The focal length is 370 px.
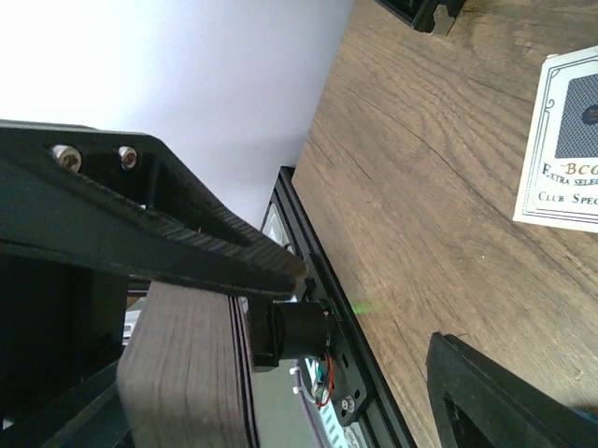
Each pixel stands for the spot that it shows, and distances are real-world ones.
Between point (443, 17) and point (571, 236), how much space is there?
0.192 meters

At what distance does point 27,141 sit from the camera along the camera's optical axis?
3.13 inches

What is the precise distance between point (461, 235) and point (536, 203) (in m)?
0.073

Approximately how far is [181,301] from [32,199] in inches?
1.44

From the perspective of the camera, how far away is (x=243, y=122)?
56.0 centimetres

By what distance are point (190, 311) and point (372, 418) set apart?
12.97 inches

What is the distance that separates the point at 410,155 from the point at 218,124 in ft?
1.083

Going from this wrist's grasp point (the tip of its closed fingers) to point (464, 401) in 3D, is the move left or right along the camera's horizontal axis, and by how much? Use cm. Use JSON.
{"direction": "right", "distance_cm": 3.3}

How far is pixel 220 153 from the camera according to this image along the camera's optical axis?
58.5 centimetres

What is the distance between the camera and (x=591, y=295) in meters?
0.184

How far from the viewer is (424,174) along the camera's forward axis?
30.6cm

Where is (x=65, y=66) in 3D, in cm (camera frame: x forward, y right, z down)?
(45.0, -28.9, -19.6)

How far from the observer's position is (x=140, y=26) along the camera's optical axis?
0.445 meters

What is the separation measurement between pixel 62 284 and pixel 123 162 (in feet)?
0.158

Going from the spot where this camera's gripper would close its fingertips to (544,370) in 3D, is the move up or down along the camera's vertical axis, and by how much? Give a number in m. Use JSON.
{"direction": "down", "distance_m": 0.048}

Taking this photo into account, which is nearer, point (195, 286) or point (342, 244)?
point (195, 286)

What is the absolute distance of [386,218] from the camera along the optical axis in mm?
348

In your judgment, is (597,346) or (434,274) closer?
(597,346)

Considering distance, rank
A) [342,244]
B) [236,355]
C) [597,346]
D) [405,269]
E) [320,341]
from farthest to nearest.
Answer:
[342,244] → [320,341] → [405,269] → [597,346] → [236,355]

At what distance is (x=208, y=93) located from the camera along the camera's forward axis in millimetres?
518

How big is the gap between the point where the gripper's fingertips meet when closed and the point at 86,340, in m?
0.086

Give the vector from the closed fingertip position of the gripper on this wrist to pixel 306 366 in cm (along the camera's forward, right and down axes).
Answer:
(35.8, 1.1, 14.3)

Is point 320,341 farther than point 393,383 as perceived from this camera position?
Yes

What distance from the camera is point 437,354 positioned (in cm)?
8.8

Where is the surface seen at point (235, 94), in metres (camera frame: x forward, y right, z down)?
(0.529, -0.089, -0.188)

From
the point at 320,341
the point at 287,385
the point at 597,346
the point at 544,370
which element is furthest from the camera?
the point at 287,385

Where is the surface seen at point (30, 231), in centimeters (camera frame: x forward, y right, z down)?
(7.4, -5.5, 0.1)
